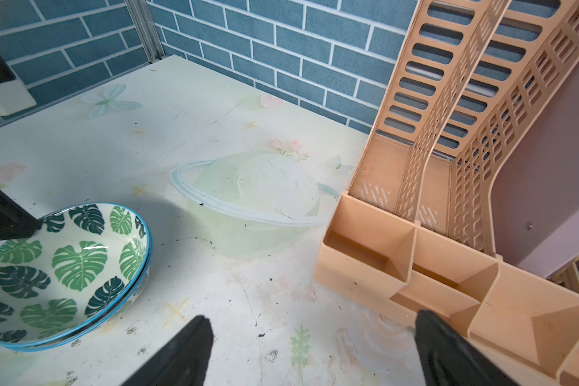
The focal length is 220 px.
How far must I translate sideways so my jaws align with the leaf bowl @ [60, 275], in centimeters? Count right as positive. -25.2
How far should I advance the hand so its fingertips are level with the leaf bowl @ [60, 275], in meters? 0.103
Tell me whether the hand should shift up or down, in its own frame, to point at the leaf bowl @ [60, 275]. down
